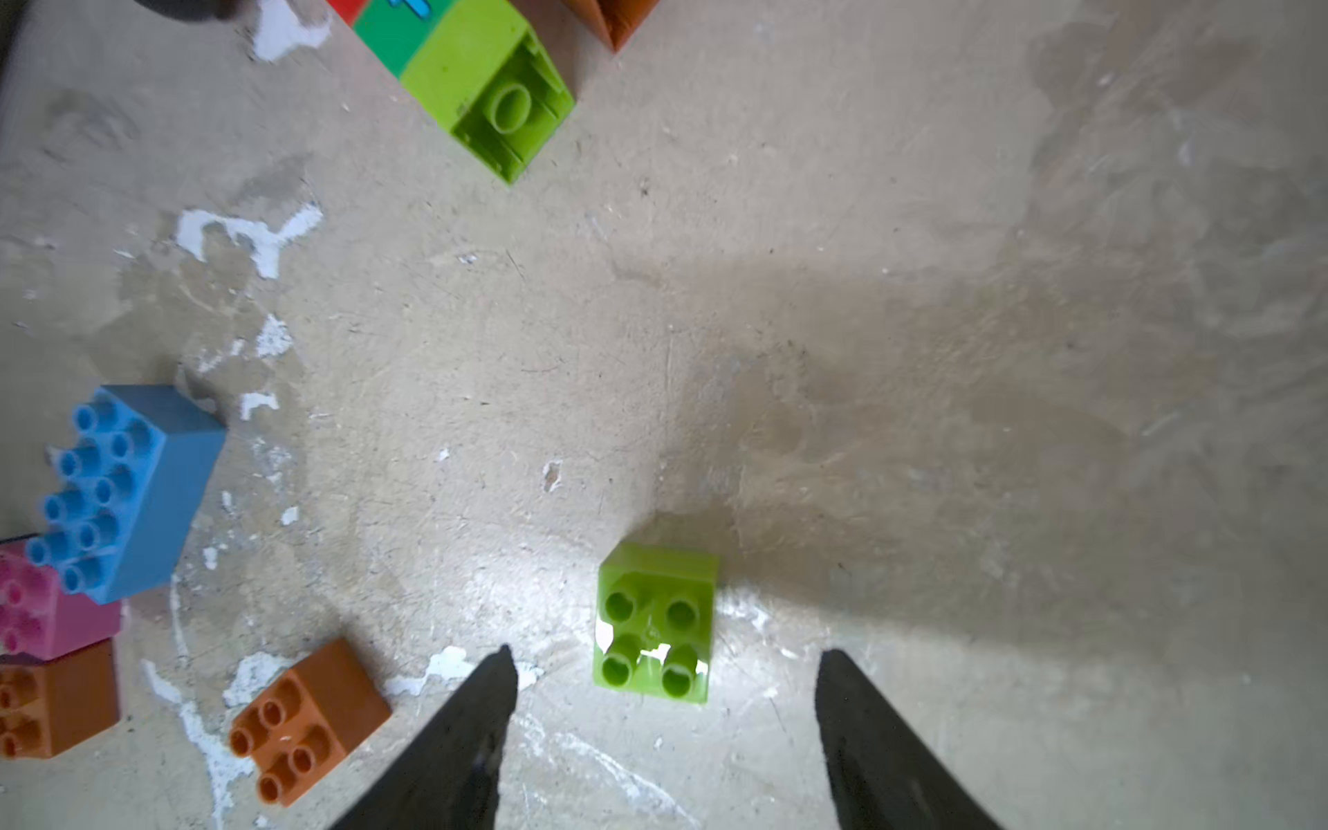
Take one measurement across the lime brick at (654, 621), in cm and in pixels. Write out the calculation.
Real span ≈ 3.0 cm
Edge pixels: (596, 617), (711, 626)
Span in the image = √((711 − 596)² + (626 − 617)²) = 115 px
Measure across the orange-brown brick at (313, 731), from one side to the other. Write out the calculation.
Real span ≈ 3.1 cm
Edge pixels: (272, 684), (340, 761)
Span in the image = √((340 − 272)² + (761 − 684)²) = 103 px
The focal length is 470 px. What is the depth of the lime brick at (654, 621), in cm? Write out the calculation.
Distance from the camera = focal length × real span / span in the image = 470 × 3.0 / 115 = 12.3 cm
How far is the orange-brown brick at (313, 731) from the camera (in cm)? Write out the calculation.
Distance from the camera = focal length × real span / span in the image = 470 × 3.1 / 103 = 14.1 cm
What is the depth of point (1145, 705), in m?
0.12
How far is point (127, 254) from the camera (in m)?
0.17
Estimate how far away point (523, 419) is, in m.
0.15
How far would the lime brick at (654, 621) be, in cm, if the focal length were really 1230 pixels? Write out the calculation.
Distance from the camera = focal length × real span / span in the image = 1230 × 3.0 / 115 = 32.1 cm
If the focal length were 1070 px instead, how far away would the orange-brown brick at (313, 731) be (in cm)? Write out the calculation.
Distance from the camera = focal length × real span / span in the image = 1070 × 3.1 / 103 = 32.2 cm
